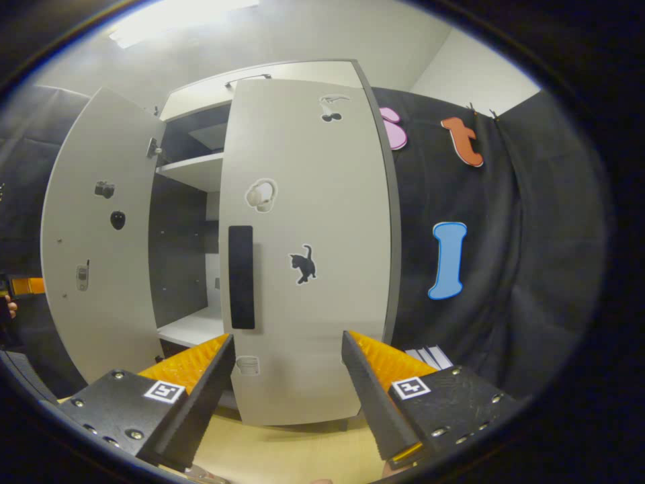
Operator: What's the distance between the surface at 376,270 and the surface at 178,195?
(A) 38cm (B) 79cm (C) 114cm (D) 55cm
Robot: D
Operator: I want to know how far the surface at 247,292 is from the camera.
(A) 45cm (B) 27cm (C) 74cm (D) 121cm
Robot: B
Operator: Work out how far the surface at 178,195 is from the camera's viewpoint.
(A) 100cm (B) 49cm
Robot: B
Operator: Which one is farther, camera-wise: the surface at 155,308 or the surface at 376,270?
(A) the surface at 155,308 (B) the surface at 376,270
Robot: A
Operator: Give me the range from the camera to the surface at 379,271.
(A) 20cm (B) 79cm (C) 50cm (D) 32cm
Robot: D
Operator: Who's closer to the camera, the surface at 427,183 or the surface at 150,111?
(A) the surface at 427,183 (B) the surface at 150,111
Robot: B
Operator: Between the surface at 427,183 and the surface at 379,271, how far is it?
(A) 56cm (B) 34cm (C) 90cm
Robot: A
